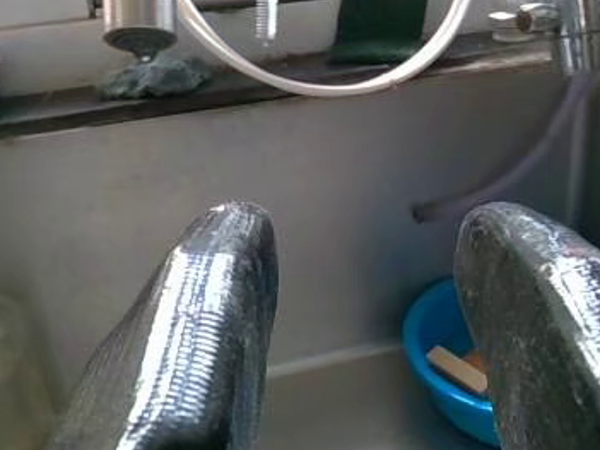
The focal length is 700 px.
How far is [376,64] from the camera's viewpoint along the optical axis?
1.522 feet

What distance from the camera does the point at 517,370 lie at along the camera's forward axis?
78 millimetres

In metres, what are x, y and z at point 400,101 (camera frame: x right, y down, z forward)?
(0.071, -0.086, 0.467)

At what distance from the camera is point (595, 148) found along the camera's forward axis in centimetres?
49.5

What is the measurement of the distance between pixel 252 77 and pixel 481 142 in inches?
6.99

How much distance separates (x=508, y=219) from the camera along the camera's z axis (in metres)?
0.087

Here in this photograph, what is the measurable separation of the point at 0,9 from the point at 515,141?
14.75 inches

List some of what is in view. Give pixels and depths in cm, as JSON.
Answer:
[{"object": "blue bowl", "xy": [453, 408], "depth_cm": 44.7}]

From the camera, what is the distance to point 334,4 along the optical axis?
475 mm

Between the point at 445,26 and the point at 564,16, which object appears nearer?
the point at 564,16

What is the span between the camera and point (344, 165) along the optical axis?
478mm

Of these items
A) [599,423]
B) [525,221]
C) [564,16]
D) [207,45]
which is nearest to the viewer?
[599,423]

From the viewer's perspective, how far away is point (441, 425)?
484mm

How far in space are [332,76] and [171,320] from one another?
0.401 meters

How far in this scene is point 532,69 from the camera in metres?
0.478

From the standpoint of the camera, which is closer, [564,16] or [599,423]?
[599,423]

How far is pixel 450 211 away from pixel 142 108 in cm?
23.9

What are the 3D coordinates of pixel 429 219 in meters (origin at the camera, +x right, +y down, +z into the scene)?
(0.099, -0.005, 0.512)
